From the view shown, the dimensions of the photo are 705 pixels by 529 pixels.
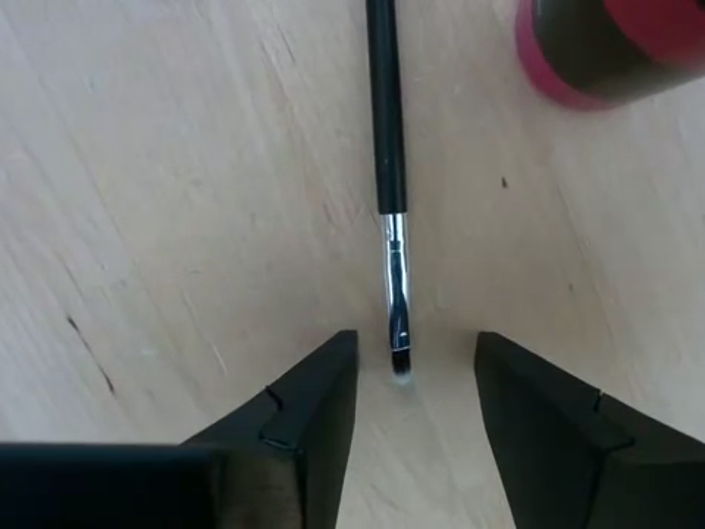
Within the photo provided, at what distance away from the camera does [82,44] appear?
8.5 centimetres

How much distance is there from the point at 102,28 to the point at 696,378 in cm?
13.2

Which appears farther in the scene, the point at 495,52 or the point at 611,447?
the point at 495,52

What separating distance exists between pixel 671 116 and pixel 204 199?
3.45 inches

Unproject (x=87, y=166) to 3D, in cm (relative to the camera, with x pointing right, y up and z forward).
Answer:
(-4.9, 1.8, 8.9)

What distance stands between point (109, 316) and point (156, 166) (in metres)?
0.03

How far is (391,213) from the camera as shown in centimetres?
8.9

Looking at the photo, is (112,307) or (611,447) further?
(112,307)

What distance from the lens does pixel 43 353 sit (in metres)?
0.10

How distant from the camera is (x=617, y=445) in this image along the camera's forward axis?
57 millimetres

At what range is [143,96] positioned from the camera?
8.6cm

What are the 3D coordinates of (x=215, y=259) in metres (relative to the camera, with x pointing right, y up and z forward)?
(-0.026, 0.001, 0.092)

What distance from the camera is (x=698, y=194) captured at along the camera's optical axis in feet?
0.29

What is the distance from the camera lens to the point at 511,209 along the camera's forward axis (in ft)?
0.29

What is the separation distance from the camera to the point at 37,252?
92mm

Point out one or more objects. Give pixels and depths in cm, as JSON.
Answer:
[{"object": "brush", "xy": [389, 175], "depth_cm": 8.7}]

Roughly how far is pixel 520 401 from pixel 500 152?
0.04 m
